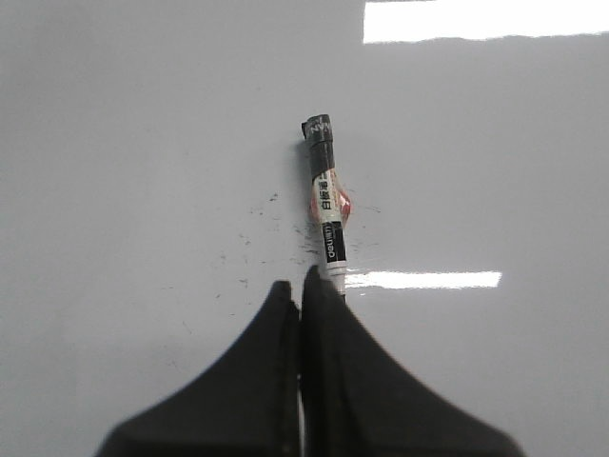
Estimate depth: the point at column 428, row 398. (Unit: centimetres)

Estimated at 7.0 centimetres.

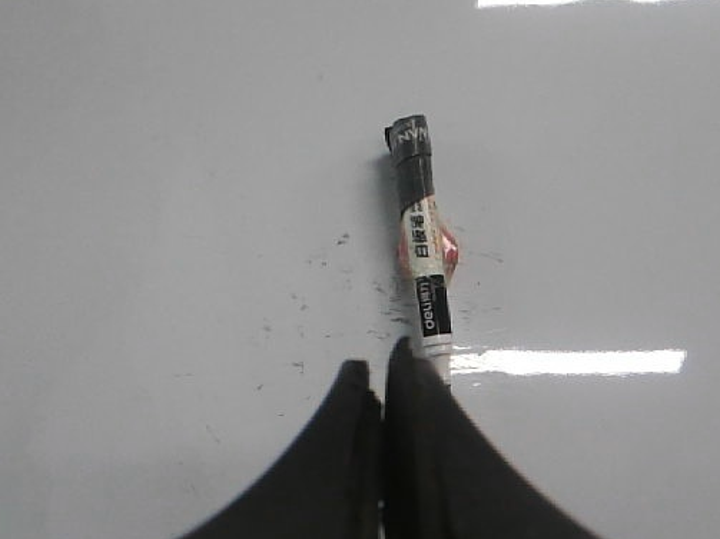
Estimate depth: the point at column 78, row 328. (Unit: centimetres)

Estimated at 35.2 centimetres.

